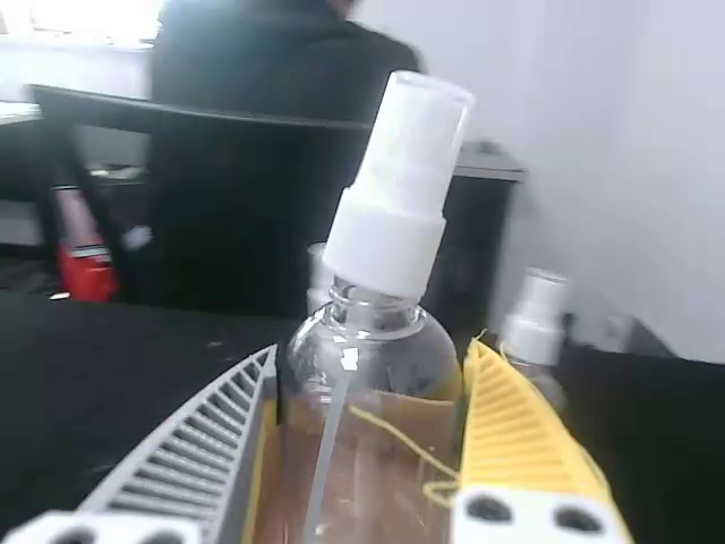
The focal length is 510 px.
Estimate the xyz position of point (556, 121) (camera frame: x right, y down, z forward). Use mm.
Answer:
(641, -441, 1590)

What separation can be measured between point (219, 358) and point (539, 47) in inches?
59.76

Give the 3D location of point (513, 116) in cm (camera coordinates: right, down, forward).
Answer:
(53.0, -47.7, 165.3)

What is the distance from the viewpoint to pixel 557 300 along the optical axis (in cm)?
23.5

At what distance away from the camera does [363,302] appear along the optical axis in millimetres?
111

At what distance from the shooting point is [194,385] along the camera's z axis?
38.6 cm

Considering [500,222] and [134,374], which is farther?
[500,222]

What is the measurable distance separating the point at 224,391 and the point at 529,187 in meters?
1.72

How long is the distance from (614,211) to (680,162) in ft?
1.09

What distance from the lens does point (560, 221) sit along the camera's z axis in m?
1.67

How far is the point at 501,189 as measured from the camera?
5.339 feet

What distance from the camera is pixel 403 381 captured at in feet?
0.36

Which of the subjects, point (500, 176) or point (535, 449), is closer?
point (535, 449)

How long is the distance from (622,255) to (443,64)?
2.687 feet

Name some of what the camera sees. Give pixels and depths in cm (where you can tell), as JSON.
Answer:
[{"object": "clear bottle", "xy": [365, 375]}, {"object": "white wall", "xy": [612, 135], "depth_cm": 150.6}]

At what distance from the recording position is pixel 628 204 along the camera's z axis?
1.46m

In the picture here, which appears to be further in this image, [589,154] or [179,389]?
[589,154]

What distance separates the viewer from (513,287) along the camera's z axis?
1806 mm
